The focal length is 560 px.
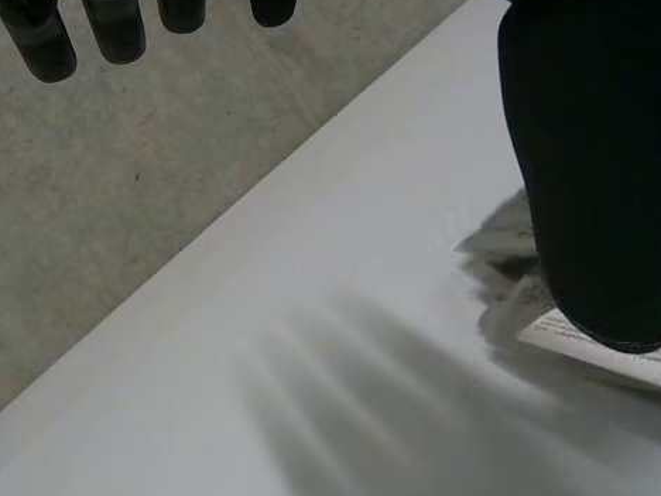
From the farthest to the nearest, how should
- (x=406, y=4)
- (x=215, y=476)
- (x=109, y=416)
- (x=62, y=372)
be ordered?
(x=406, y=4)
(x=62, y=372)
(x=109, y=416)
(x=215, y=476)

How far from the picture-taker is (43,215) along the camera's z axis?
58.9cm

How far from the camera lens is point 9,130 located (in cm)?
55.7

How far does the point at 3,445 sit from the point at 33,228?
225 mm

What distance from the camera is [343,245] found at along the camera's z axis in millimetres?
413

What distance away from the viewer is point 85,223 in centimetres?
61.0

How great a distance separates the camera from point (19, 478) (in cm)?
44.2

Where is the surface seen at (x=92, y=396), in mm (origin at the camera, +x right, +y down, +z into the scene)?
(-210, 131, 478)

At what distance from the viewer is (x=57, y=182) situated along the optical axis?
58.8 centimetres

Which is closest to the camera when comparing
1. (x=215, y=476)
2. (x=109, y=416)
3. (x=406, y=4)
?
(x=215, y=476)

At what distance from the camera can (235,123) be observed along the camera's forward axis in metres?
0.654

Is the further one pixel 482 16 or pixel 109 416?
pixel 482 16

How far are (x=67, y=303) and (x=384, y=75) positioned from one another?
47.5 centimetres

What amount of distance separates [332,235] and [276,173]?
248mm

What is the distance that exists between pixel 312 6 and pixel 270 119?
14.5 centimetres

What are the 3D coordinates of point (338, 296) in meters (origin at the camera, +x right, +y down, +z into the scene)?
(0.005, 0.031, 0.363)

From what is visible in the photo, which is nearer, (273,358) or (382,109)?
(273,358)

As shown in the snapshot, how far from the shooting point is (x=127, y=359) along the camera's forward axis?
0.493 metres

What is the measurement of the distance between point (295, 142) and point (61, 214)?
28.8 cm

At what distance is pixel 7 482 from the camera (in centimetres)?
44.8

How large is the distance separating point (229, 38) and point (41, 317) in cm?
38.6

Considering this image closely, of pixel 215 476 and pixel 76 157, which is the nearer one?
pixel 215 476

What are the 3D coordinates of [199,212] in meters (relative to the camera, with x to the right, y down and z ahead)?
(-0.158, -0.043, 0.658)
